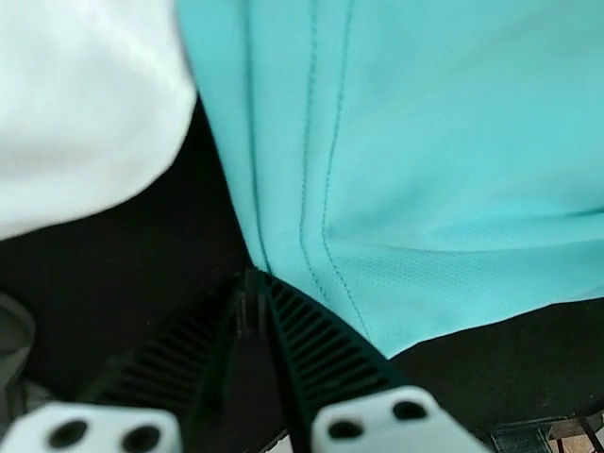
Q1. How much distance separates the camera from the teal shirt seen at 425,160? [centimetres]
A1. Roughly 12.7 centimeters.

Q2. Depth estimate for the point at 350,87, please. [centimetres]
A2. Roughly 10.2 centimeters.

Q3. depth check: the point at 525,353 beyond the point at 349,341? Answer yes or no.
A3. Yes.

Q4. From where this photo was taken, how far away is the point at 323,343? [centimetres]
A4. Roughly 9.7 centimeters.

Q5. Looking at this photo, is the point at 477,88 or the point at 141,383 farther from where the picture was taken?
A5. The point at 477,88.

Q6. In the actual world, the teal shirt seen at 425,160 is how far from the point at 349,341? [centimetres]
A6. Roughly 6.0 centimeters.

